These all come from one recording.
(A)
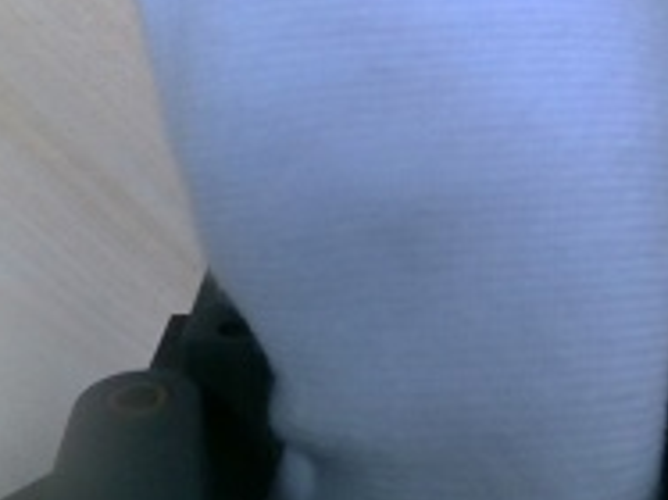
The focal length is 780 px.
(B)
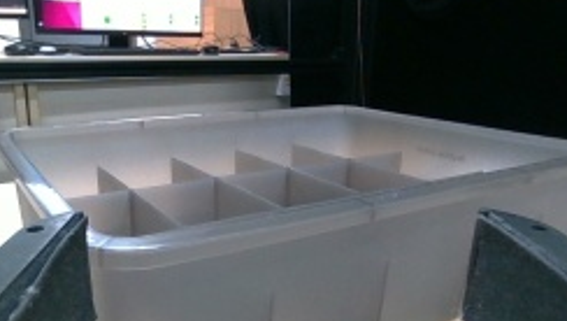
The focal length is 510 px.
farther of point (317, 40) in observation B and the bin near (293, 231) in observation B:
point (317, 40) in observation B
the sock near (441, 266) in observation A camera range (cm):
6.6
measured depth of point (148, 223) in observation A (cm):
14.3
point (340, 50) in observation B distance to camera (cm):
149.4
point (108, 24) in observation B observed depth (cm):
172.6
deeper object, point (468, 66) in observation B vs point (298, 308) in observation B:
point (468, 66) in observation B
